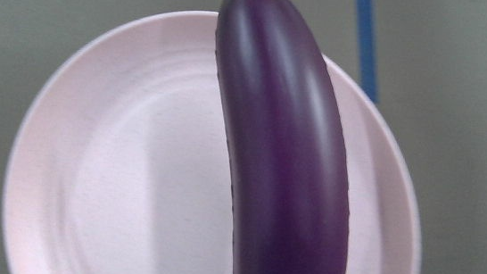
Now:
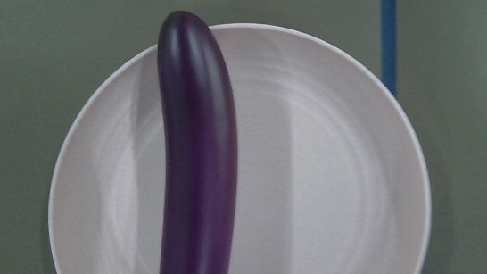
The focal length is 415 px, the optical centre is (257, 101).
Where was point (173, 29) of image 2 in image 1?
moved
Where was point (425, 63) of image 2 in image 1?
[410, 63]
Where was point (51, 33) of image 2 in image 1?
[25, 24]
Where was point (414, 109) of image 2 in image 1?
[396, 113]
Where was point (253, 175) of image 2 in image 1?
[215, 177]
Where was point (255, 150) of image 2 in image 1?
[218, 150]
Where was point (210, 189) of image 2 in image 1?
moved
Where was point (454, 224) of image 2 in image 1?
[439, 247]
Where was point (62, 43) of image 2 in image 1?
[35, 34]
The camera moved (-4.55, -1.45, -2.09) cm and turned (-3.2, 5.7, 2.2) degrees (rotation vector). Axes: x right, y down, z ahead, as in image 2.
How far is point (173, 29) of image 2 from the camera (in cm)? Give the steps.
Same point in image 1: it moved, so can't triangulate
Estimated depth ~ 23.5 cm
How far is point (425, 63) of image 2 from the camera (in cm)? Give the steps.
Same point in image 1: (410, 63)
Lens distortion: small
Without the rotation = (410, 63) rotated by (3.2, -5.7, -2.2) degrees = (364, 36)
Shift in x = 364 - 425 = -61 px
Pixels from centre = 364 - 257 = 107 px
Depth = (focal length * move right - pixels from centre * move ahead) / shift = (415 * (-4.55) - 107 * (-2.09)) / (-61) = (-1888.25 - (-223.63)) / (-61) = -1664.62 / (-61) = 27.3 cm
